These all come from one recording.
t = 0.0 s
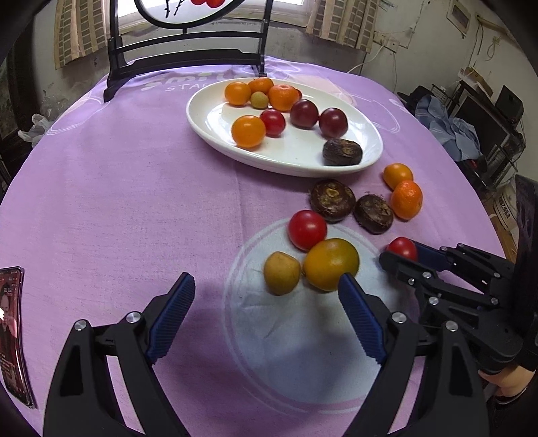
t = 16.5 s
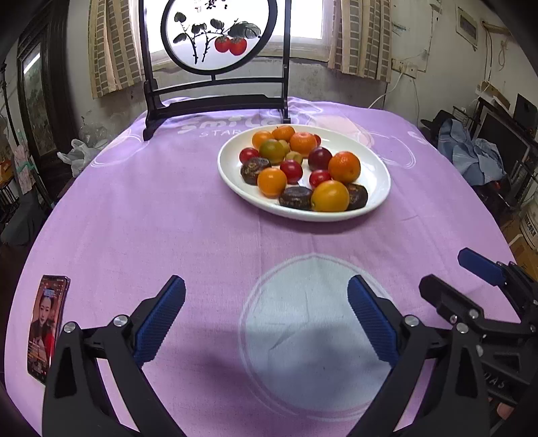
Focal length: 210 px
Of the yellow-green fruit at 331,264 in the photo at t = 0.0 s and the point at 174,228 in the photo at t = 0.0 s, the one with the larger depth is the point at 174,228 in the photo at t = 0.0 s.
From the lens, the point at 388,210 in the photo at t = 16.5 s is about 26 cm away.
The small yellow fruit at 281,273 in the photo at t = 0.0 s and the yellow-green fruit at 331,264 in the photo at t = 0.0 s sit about 3 cm from each other.
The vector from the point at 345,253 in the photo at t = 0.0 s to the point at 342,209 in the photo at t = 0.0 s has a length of 5 cm.
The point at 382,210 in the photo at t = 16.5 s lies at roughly 26 cm from the camera.
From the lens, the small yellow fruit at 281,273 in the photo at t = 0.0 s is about 13 cm away.
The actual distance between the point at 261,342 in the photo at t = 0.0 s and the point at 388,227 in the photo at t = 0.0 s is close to 15 cm.
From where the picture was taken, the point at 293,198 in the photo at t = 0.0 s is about 19 cm away.
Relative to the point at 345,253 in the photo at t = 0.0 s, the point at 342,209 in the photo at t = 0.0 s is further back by 4 cm.
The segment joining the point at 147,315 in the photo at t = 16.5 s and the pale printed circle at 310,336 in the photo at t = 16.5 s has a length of 14 cm.
